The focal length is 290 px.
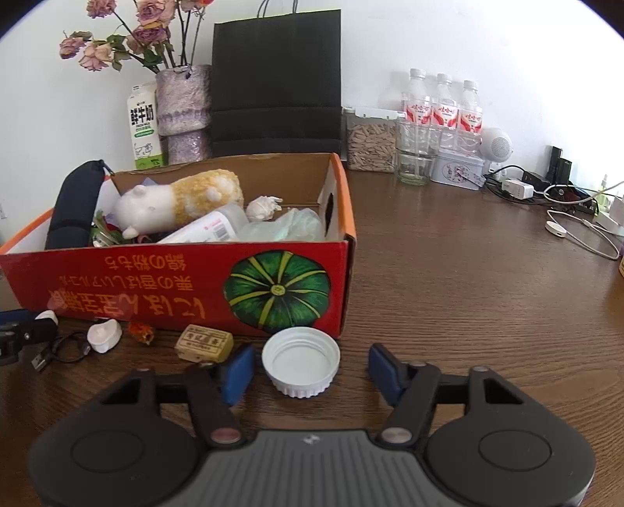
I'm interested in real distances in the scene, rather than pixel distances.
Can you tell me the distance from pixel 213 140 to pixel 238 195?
0.351 metres

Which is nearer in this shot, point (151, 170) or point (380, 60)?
point (151, 170)

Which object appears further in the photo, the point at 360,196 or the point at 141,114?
the point at 141,114

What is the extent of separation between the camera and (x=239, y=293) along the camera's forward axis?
0.160 meters

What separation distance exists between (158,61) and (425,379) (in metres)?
0.689

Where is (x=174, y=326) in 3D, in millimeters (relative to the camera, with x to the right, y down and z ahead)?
(-94, 31, 180)

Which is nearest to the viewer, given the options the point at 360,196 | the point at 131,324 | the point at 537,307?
the point at 131,324

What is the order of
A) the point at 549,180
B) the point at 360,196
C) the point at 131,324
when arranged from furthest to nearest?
1. the point at 549,180
2. the point at 360,196
3. the point at 131,324

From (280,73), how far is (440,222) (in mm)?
392

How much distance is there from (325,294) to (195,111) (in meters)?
0.542

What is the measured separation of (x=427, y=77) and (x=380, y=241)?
46.0 cm

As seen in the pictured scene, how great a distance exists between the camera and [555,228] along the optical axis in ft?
1.115

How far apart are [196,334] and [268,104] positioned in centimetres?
47.6

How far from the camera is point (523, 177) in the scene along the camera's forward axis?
0.543 meters

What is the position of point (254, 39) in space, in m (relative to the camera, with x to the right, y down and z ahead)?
(-0.111, -0.460, 0.401)

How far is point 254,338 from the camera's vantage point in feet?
0.597

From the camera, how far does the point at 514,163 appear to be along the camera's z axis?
1.806 ft

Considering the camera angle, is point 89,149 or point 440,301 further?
point 89,149

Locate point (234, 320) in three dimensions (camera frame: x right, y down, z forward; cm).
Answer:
(-4.8, 2.4, 17.3)

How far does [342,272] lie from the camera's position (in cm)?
15.0

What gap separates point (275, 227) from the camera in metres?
0.189

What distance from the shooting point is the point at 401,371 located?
0.102 metres

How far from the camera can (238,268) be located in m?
0.149
